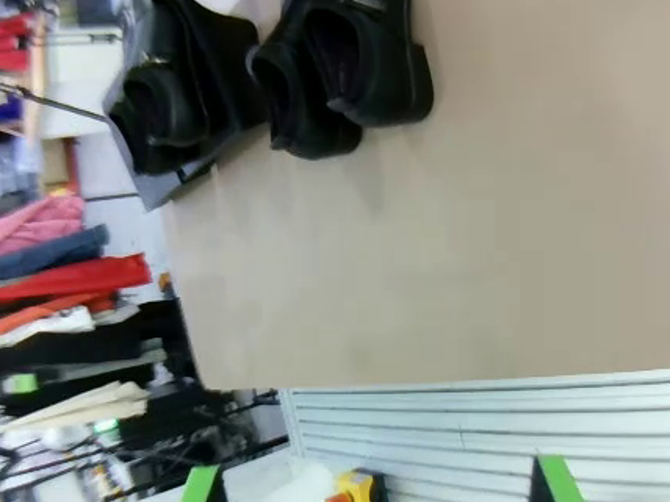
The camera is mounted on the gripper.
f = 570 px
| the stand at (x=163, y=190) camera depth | 98.6 cm |
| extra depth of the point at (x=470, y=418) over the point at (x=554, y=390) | 12.3 cm |
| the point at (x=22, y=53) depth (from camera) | 340.9 cm |
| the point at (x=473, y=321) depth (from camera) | 54.4 cm |
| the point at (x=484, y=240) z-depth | 51.9 cm |
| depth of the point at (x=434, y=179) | 56.0 cm |
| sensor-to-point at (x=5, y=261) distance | 189.4 cm |
